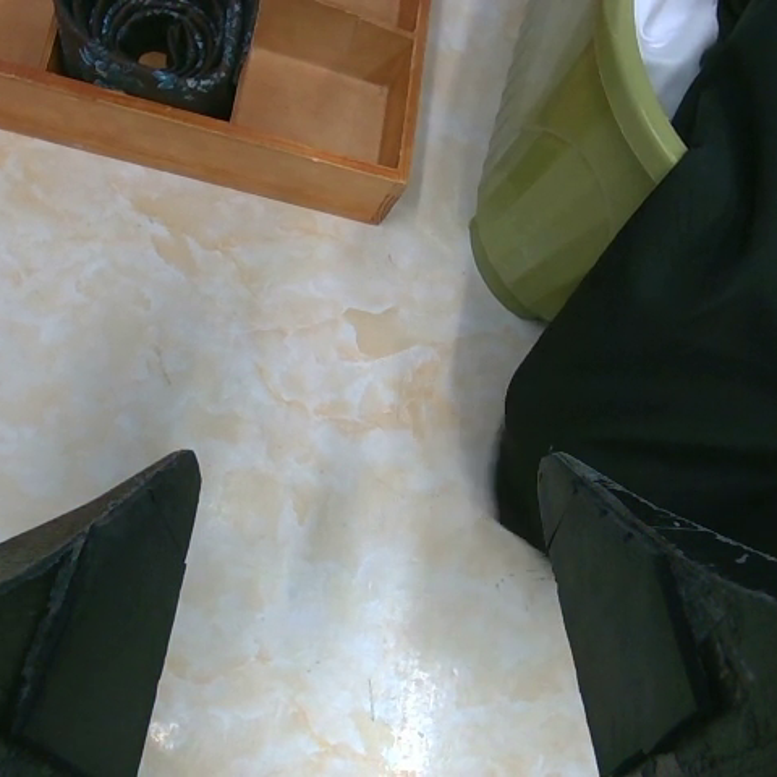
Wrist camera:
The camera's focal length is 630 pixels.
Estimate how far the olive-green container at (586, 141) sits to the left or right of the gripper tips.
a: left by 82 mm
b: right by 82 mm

b

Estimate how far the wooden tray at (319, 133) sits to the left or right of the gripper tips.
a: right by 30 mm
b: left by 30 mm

b

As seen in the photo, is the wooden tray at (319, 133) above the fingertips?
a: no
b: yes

b

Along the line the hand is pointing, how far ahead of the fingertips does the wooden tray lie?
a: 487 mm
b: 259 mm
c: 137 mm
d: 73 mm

b

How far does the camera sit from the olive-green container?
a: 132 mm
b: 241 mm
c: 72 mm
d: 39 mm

b

